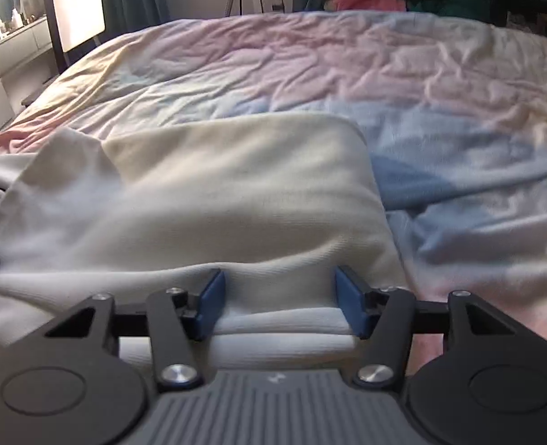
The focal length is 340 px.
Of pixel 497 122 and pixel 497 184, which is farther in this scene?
pixel 497 122

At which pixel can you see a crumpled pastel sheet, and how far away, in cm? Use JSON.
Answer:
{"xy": [430, 66], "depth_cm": 37.9}

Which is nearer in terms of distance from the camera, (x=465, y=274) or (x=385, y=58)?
(x=465, y=274)

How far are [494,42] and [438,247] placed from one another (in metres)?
0.517

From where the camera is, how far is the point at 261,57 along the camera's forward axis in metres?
0.462

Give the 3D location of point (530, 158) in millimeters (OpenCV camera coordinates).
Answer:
(231, -54, 235)

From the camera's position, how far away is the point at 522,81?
348 mm

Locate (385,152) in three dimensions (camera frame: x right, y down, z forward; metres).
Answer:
(0.092, -0.057, 0.263)

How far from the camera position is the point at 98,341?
6.6cm

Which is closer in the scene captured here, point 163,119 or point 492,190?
point 492,190

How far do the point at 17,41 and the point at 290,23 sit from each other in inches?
50.84

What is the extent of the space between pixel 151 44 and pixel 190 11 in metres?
1.329

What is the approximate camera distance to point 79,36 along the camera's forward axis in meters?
1.126

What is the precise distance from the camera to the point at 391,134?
0.280 metres

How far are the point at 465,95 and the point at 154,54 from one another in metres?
0.499

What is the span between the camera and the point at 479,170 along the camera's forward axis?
0.231 m

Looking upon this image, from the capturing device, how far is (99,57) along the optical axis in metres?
0.562

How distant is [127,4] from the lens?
1.453 m
